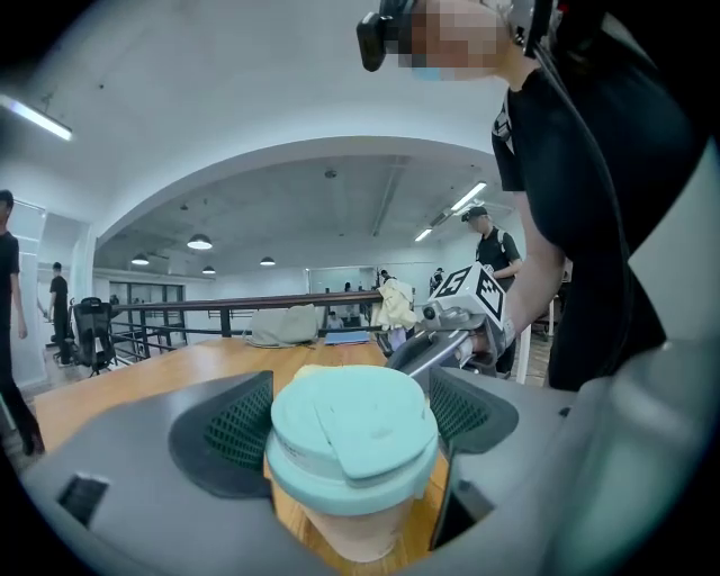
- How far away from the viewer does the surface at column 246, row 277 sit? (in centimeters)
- Approximately 537 centimeters.
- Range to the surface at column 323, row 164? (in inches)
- Approximately 108 inches.
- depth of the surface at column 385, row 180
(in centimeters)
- Approximately 332 centimeters.
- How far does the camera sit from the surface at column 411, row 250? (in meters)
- Approximately 6.15 meters.
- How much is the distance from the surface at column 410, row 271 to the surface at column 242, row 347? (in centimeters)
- Approximately 600 centimeters.
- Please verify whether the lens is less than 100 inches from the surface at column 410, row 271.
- No.
